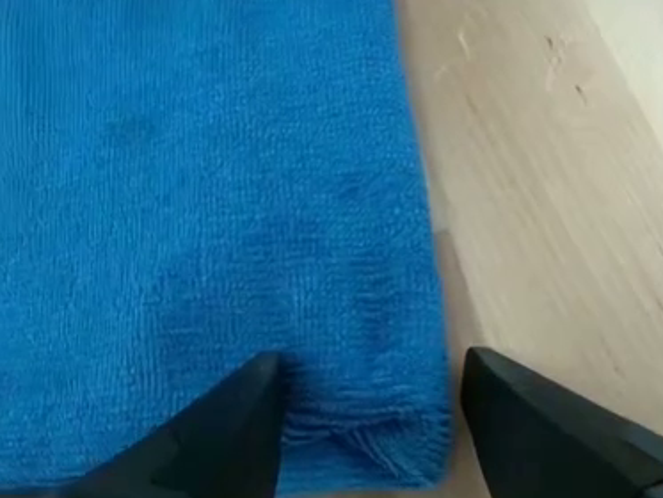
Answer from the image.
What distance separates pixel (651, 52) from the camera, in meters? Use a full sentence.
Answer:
The range from the camera to pixel (651, 52) is 0.117 meters.
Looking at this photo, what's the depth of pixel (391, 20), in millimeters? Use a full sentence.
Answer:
Looking through the camera, pixel (391, 20) is about 135 millimeters away.
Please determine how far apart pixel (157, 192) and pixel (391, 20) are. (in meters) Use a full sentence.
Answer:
The vector from pixel (157, 192) to pixel (391, 20) has a length of 0.067 meters.
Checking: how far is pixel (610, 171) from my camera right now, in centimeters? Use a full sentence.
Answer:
In camera coordinates, pixel (610, 171) has a depth of 11.2 centimeters.
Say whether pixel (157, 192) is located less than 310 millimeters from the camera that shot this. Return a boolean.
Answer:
True
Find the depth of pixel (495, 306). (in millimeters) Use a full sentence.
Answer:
Along the camera's viewing axis, pixel (495, 306) is 111 millimeters out.
